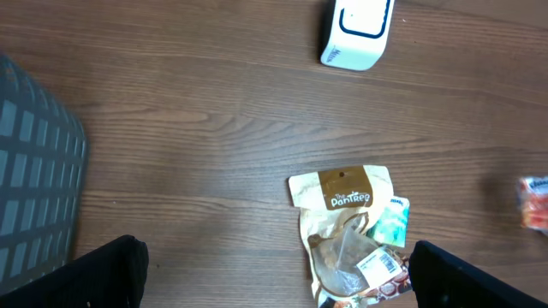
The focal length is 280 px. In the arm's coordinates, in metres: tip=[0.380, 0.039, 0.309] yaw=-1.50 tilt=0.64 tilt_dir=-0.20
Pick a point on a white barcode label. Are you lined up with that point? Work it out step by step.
White barcode label: pixel (379, 268)
Going straight down, the gripper lands at: (230, 212)
Offset right in the picture: about 0.194 m
Offset up in the picture: about -0.071 m
Picture right, in the arm's axes = (cos(yaw), sin(yaw)) = (cos(-1.50), sin(-1.50)) = (0.071, -0.997)
Picture up, in the arm's axes = (-sin(yaw), cos(yaw)) = (0.997, 0.071)
Move = offset right * picture right + offset up * picture up = 0.194 * (0.071, -0.997) + (-0.071) * (0.997, 0.071) = (-0.057, -0.198) m
Target = tip + move = (0.380, 0.039) + (-0.057, -0.198) = (0.323, -0.159) m
Length of the move = sqrt((-0.057)^2 + (-0.198)^2) = 0.206 m
Lined up (within 0.02 m)? 0.206 >= 0.02, so no
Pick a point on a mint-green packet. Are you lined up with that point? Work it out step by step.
Mint-green packet: pixel (387, 232)
Going straight down, the gripper lands at: (230, 212)
Offset right in the picture: about 0.230 m
Offset up in the picture: about -0.028 m
Picture right, in the arm's axes = (cos(yaw), sin(yaw)) = (cos(-1.50), sin(-1.50)) = (0.071, -0.997)
Picture up, in the arm's axes = (-sin(yaw), cos(yaw)) = (0.997, 0.071)
Move = offset right * picture right + offset up * picture up = 0.230 * (0.071, -0.997) + (-0.028) * (0.997, 0.071) = (-0.012, -0.231) m
Target = tip + move = (0.380, 0.039) + (-0.012, -0.231) = (0.368, -0.192) m
Length of the move = sqrt((-0.012)^2 + (-0.231)^2) = 0.231 m
Lined up (within 0.02 m)? 0.231 >= 0.02, so no
